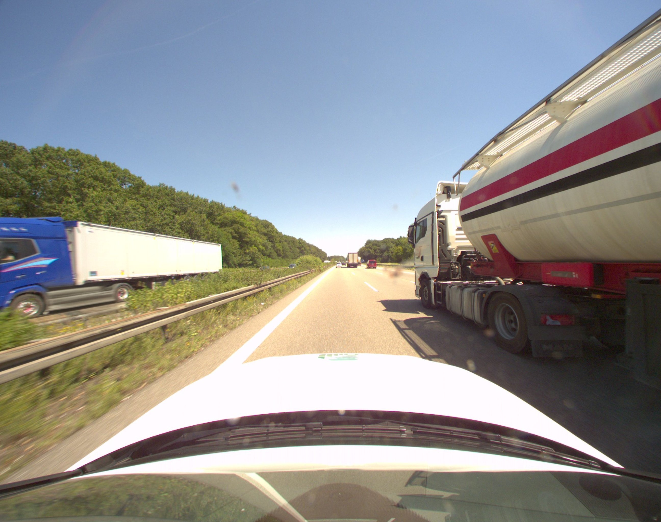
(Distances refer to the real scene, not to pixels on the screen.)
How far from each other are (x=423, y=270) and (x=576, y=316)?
17.3 feet

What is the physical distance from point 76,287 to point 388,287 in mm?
15223

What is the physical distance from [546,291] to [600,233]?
88cm

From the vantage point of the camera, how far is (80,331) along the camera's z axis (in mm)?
3424

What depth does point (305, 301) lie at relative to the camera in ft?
31.3

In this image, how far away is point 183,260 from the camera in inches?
733

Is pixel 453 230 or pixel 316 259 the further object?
pixel 316 259

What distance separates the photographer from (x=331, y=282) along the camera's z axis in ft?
61.7

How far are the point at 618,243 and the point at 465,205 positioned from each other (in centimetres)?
381

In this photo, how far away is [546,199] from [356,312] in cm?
517

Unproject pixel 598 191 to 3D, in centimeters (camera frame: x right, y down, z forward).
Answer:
(282, -72, 265)

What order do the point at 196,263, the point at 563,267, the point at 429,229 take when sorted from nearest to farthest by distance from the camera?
1. the point at 563,267
2. the point at 429,229
3. the point at 196,263

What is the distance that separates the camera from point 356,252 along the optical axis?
64.4 metres

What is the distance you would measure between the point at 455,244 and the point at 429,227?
5.44ft

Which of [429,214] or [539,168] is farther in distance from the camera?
[429,214]

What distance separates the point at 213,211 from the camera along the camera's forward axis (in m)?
72.4

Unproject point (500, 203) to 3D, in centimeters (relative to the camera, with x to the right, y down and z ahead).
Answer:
(282, -95, 423)

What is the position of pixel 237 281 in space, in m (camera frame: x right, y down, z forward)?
(-3.63, 0.79, 9.15)

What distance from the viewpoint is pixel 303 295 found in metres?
11.6

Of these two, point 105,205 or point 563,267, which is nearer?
point 563,267

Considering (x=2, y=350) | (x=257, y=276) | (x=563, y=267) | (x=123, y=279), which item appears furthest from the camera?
(x=123, y=279)

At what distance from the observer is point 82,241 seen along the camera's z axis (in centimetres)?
1129

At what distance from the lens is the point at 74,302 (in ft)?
35.6
